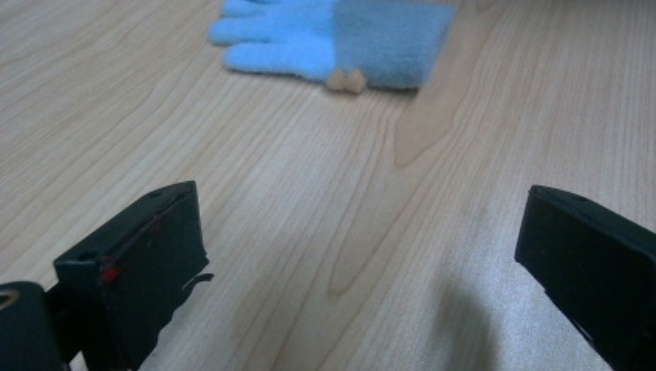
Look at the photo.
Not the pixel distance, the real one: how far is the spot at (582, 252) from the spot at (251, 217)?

The spot at (582, 252) and the spot at (251, 217) sit about 10.2 centimeters from each other.

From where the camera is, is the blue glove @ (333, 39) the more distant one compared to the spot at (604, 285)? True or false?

true

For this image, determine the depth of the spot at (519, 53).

The spot at (519, 53) has a depth from the camera of 17.7 centimeters.

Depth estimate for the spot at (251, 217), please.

From the viewpoint of this photo, the spot at (251, 217) is 12.9 centimeters away.

